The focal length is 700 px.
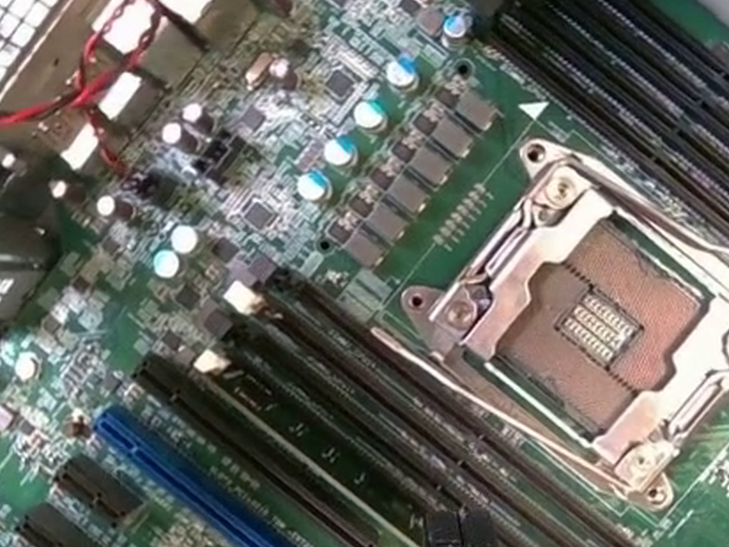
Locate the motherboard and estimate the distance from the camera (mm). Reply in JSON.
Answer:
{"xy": [372, 169], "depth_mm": 213}

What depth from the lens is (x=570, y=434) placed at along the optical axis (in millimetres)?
198

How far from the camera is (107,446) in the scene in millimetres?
221

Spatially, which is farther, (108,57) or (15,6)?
(108,57)

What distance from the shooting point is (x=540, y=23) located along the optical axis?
0.204 meters

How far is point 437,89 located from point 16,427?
6.66 inches

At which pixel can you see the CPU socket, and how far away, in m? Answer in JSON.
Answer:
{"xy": [602, 319], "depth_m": 0.204}

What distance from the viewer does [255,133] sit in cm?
21.7

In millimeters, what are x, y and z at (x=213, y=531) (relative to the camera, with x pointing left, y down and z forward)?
(48, 82, 217)

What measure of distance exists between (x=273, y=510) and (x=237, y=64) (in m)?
0.137

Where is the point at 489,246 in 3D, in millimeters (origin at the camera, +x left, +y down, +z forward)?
(-36, -8, 203)

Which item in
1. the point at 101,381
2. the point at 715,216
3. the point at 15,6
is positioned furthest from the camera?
the point at 101,381

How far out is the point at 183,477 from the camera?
20.7 centimetres

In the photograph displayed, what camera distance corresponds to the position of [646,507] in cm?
20.1

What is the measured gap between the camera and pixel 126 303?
0.221 meters

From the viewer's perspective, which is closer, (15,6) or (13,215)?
(15,6)

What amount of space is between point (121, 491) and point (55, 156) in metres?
0.104

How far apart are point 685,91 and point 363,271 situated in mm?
107

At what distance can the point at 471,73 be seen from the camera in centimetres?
21.1
